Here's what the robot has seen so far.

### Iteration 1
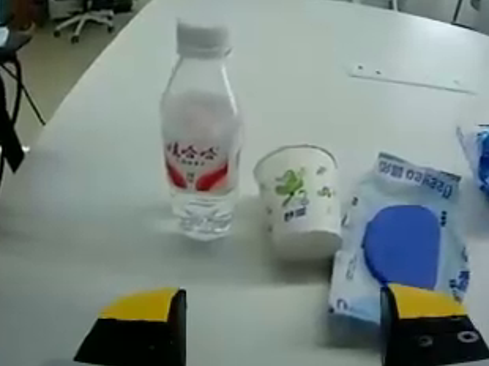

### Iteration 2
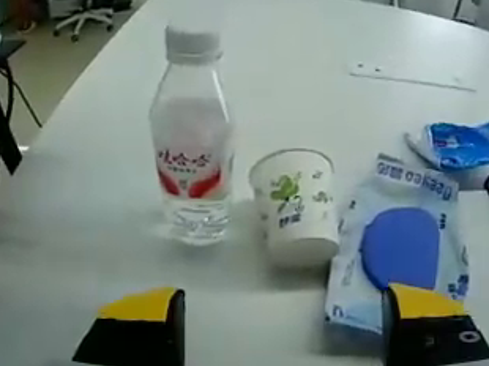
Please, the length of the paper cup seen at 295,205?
0.094 m.
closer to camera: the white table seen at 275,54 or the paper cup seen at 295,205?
The paper cup.
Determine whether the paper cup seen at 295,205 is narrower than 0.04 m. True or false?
False.
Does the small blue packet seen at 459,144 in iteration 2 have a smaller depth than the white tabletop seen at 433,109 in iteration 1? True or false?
True.
